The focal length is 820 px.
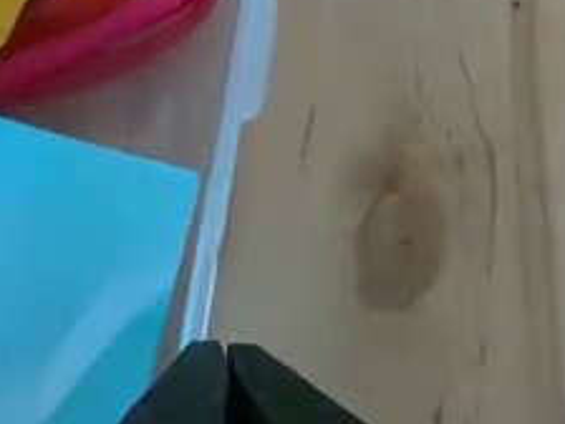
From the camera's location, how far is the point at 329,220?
0.165m

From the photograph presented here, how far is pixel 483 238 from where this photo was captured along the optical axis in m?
0.168

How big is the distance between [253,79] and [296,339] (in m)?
0.058

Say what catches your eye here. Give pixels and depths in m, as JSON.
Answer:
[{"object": "pink pen", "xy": [104, 21], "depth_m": 0.161}]

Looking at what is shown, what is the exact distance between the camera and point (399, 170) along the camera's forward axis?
0.566 ft

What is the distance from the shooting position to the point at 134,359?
121 mm

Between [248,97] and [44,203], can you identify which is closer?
[44,203]

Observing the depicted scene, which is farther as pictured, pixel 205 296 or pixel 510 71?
pixel 510 71

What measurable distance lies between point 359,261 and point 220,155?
0.035 meters

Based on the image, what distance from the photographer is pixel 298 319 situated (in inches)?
6.11

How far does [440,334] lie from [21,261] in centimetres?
8.0

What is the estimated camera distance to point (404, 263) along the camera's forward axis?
163 millimetres

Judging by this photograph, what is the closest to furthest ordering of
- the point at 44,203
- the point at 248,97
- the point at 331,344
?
the point at 44,203, the point at 331,344, the point at 248,97

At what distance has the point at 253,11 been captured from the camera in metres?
0.185

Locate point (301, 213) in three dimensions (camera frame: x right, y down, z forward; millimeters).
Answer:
(3, 0, 165)

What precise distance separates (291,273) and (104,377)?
5.0cm

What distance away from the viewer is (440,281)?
0.163 meters

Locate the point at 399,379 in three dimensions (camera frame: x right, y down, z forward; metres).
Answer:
(0.021, 0.031, 0.153)
